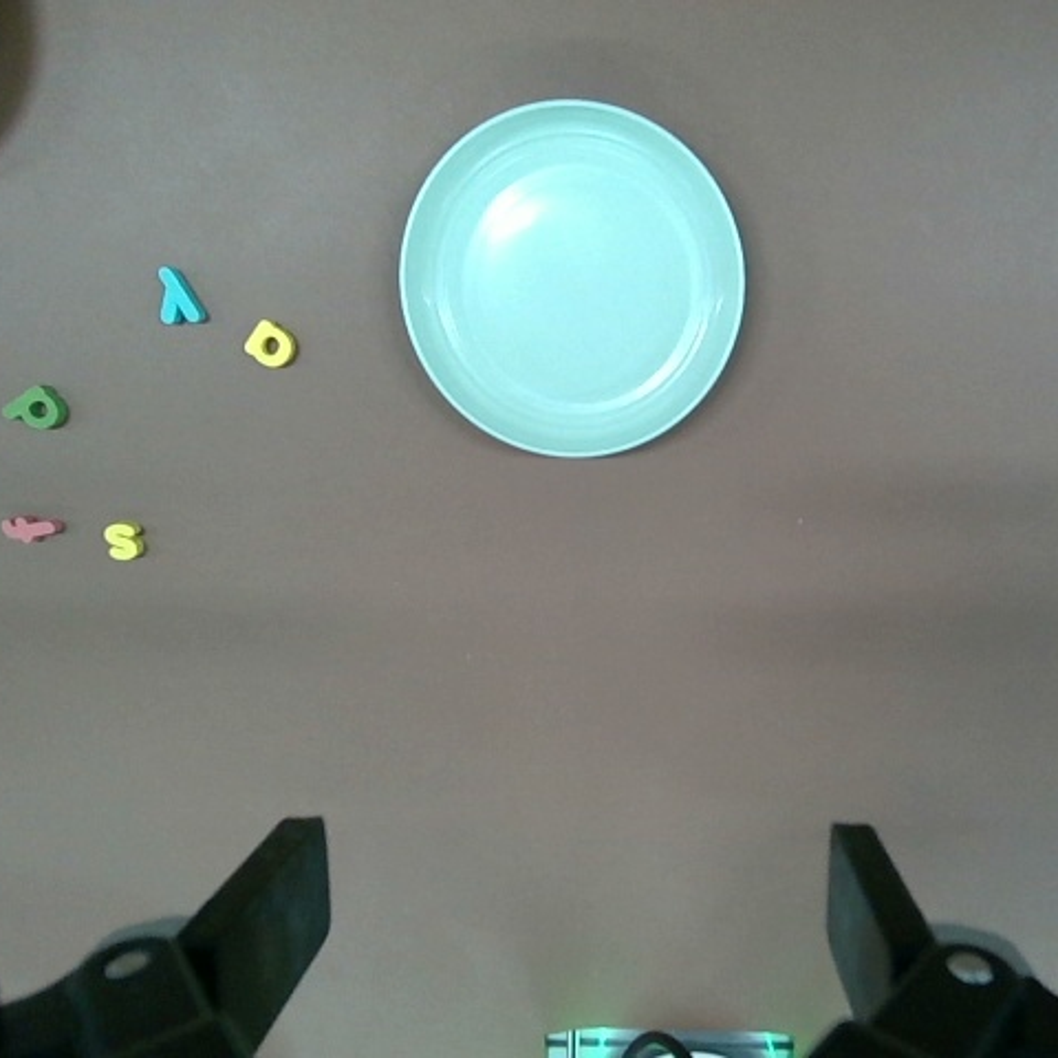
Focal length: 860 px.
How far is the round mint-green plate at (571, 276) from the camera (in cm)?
48.7
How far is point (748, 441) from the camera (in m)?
0.54
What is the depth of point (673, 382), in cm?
52.0
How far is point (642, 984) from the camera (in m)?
0.66
